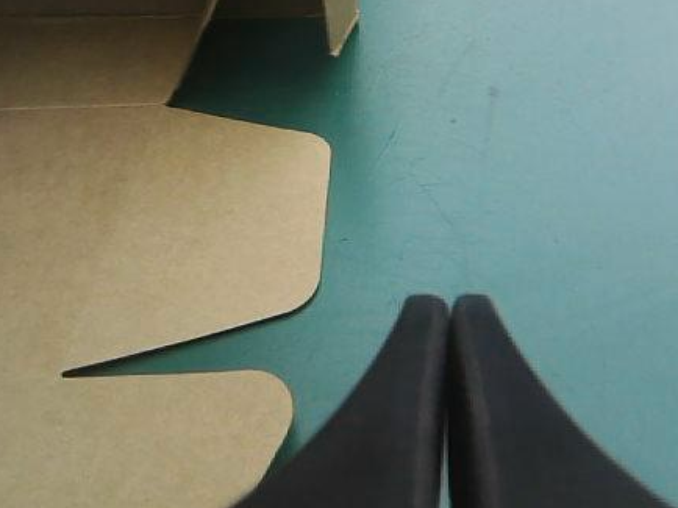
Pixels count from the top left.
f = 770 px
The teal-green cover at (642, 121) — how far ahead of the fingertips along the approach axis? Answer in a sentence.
The along-axis distance from the fingertips to the teal-green cover at (642, 121) works out to 317 millimeters.
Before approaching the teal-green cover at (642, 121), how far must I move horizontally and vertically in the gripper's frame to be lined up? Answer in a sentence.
The in-plane displacement from the gripper axis to the teal-green cover at (642, 121) amounts to 115 millimeters to the right and 70 millimeters down.
